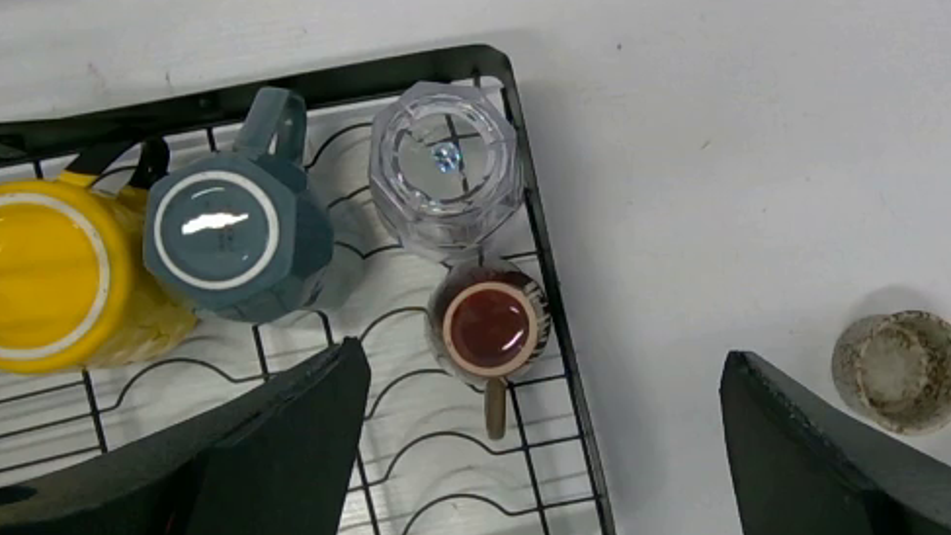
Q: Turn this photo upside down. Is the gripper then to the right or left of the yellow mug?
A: left
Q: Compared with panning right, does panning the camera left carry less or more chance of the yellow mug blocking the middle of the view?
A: more
